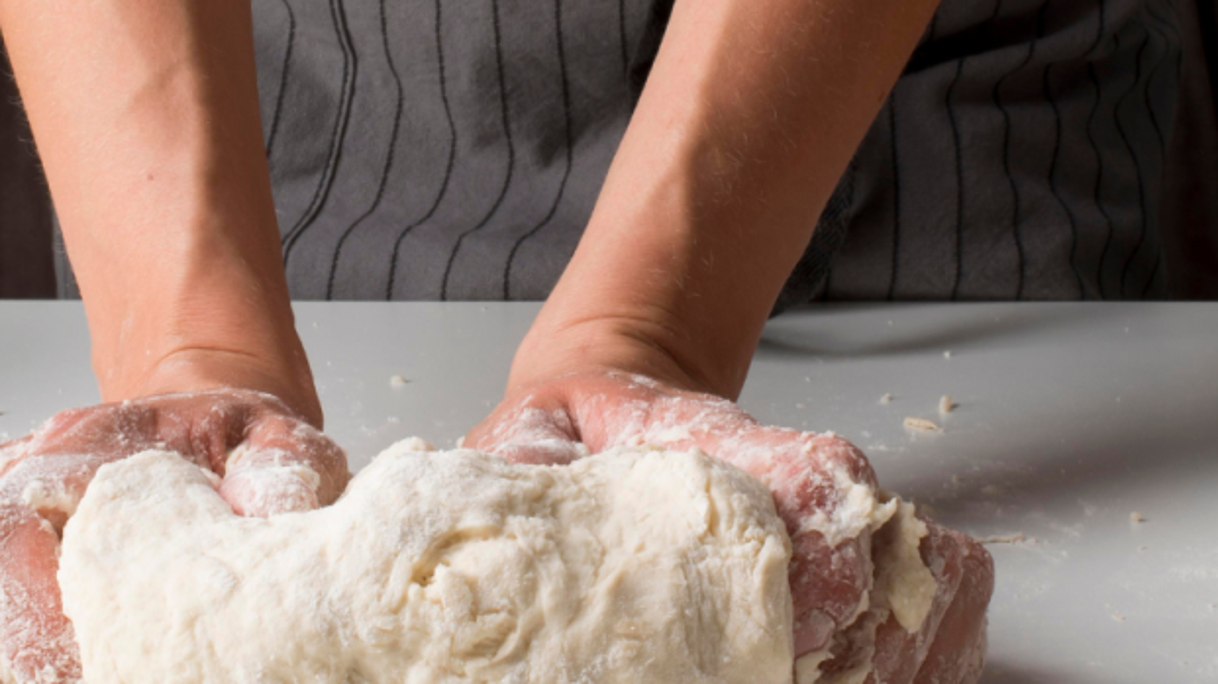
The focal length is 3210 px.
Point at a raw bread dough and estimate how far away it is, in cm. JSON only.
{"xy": [446, 651], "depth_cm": 86.8}
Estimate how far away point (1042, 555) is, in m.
1.041
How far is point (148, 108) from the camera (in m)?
1.033
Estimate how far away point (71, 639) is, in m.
0.888
